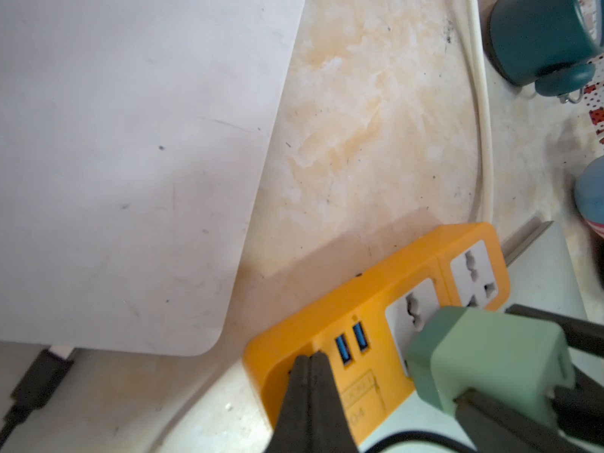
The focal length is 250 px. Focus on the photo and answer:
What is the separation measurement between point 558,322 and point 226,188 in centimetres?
14.2

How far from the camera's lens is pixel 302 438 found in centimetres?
6.1

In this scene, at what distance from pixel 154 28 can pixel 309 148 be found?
0.08 meters

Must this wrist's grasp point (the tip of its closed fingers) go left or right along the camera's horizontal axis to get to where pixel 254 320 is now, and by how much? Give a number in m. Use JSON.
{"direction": "left", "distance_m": 0.025}

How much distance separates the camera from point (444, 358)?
0.10 metres

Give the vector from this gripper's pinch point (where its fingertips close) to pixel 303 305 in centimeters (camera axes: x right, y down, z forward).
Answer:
(-0.2, -1.1, 3.7)

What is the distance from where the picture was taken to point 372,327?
0.11 metres

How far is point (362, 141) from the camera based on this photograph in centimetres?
15.6

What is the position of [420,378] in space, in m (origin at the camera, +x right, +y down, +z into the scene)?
(0.051, 0.061, 0.109)

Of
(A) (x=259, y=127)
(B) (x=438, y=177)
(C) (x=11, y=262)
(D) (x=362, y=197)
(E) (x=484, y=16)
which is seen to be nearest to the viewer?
(C) (x=11, y=262)

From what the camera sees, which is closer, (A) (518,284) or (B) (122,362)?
(B) (122,362)

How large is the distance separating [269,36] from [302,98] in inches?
1.25

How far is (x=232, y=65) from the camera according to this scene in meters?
0.11

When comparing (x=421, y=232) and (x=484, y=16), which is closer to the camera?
(x=421, y=232)

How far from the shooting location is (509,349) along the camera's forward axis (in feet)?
0.30

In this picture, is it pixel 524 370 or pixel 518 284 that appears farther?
pixel 518 284

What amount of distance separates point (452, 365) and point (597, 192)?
282 millimetres

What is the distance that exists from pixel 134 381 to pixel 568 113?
0.44 m

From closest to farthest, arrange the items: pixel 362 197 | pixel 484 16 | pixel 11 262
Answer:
1. pixel 11 262
2. pixel 362 197
3. pixel 484 16

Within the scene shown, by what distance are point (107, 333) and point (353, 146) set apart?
0.14 metres

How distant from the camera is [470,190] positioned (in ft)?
0.64

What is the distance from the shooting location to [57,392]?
9.2 cm

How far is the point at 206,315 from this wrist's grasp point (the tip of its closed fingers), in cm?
4.4

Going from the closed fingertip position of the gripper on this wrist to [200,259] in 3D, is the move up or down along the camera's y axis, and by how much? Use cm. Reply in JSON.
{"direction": "up", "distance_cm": 3.7}

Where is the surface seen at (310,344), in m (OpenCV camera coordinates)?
(0.003, 0.043, 0.100)

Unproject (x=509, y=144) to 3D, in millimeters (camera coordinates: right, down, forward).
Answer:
(187, -69, 224)

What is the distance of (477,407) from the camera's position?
0.08 m
